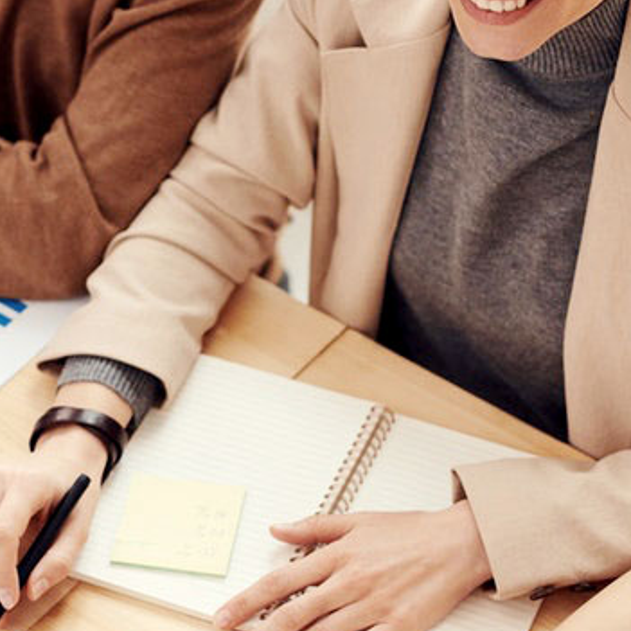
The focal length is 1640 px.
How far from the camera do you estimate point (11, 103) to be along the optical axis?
187 centimetres

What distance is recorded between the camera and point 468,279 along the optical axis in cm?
164

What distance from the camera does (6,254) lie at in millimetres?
1589

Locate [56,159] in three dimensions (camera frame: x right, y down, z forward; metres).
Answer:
(-0.26, -0.16, 1.62)

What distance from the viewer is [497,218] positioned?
158cm

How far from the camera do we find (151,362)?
1.47 meters

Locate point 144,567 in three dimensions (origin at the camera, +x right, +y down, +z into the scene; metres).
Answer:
(-0.14, 0.21, 1.38)

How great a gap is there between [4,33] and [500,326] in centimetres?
62

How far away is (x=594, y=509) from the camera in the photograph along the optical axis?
140 cm

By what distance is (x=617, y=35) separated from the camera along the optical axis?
141 cm

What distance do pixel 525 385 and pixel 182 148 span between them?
1.41 ft

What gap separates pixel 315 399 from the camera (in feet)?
5.01

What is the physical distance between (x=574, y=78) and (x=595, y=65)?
0.02 m

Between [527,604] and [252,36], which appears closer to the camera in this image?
[527,604]

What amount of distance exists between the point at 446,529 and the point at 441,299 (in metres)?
0.35

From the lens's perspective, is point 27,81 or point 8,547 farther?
point 27,81

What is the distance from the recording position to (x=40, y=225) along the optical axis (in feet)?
5.22

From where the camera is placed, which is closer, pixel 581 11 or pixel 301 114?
pixel 581 11

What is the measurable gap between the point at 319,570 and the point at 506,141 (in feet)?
1.43

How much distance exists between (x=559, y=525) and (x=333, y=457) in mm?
218

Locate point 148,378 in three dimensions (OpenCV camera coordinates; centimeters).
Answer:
(-15, 6, 149)
